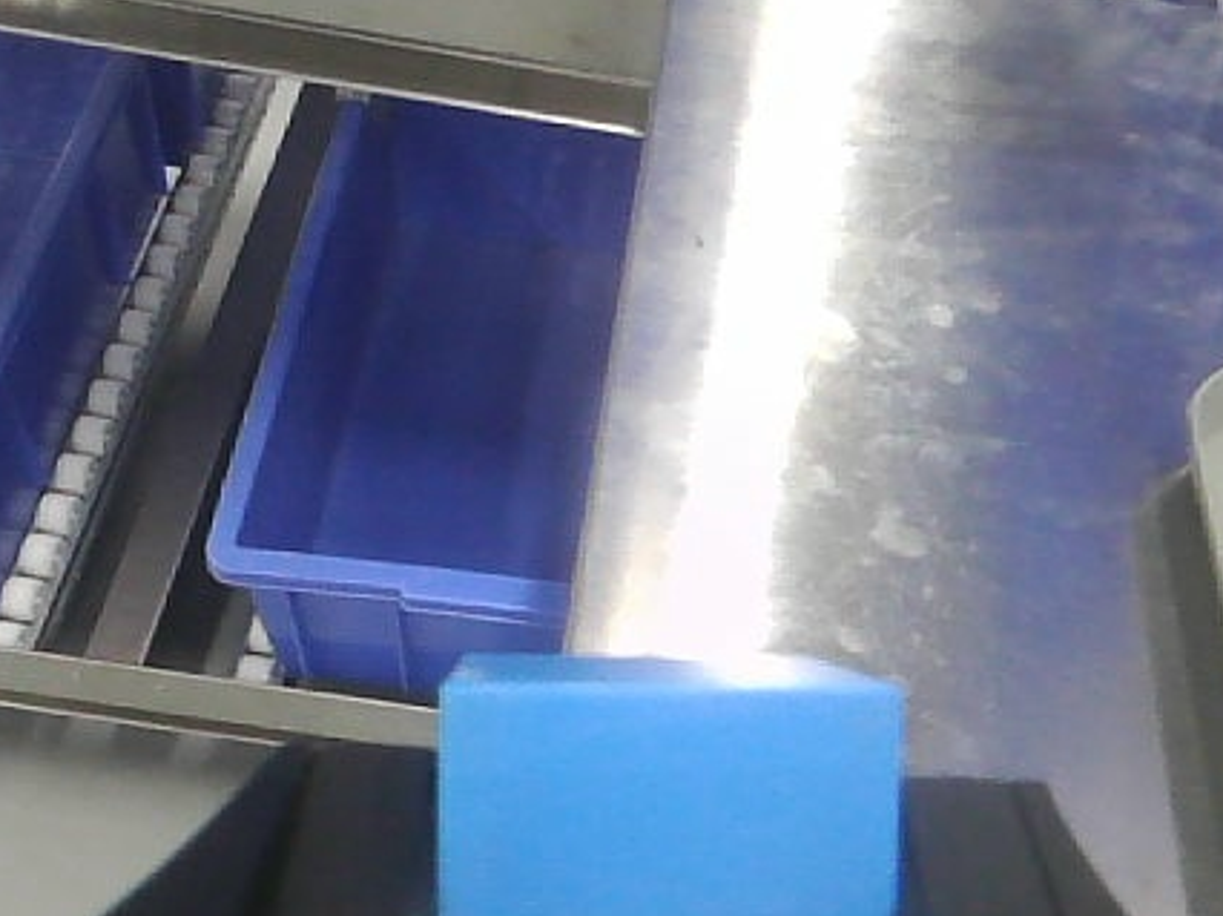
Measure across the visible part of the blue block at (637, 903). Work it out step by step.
Physical size ≈ 3.3 cm
Opposite edges: (440, 903), (894, 903)
Size in the image = 894 − 440 = 454 px
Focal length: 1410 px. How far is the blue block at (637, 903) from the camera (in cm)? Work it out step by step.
Distance = focal length × physical size / size in the image = 1410 × 3.3 / 454 = 10.2 cm
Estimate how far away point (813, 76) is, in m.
0.472
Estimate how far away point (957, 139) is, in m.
0.460
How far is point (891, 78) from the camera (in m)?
0.478
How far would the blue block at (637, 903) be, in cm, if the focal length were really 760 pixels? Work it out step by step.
Distance = focal length × physical size / size in the image = 760 × 3.3 / 454 = 5.5 cm
